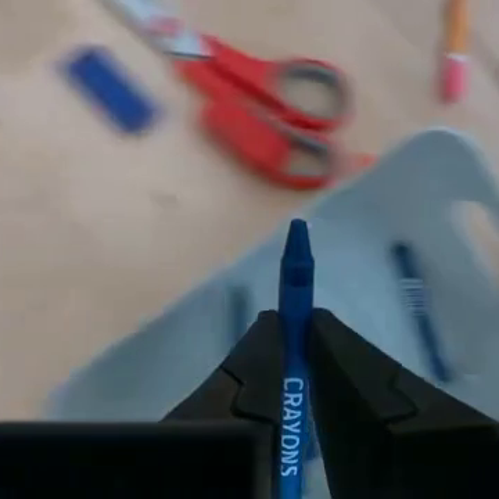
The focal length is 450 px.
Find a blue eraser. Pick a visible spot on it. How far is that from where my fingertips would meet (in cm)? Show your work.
Where the fingertips would meet: at (292, 327), depth ≈ 10.9 cm
Blue eraser: at (110, 85), depth ≈ 22.7 cm
Forward = object depth - fingertip depth = 22.7 - 10.9 = 11.8 cm
Right of the fingertips ≈ -8.2 cm
Down from the fingertips ≈ -10.3 cm
Straight-line distance = √(forward² + right² + down²) = √(11.8² + (-8.2)² + (-10.3)²) = 17.7 cm
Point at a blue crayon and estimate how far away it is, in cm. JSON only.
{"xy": [294, 270], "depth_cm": 9.8}
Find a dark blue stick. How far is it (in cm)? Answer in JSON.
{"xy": [422, 312], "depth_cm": 26.2}
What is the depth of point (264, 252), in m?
0.241
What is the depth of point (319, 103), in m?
0.259
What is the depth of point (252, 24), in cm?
25.3
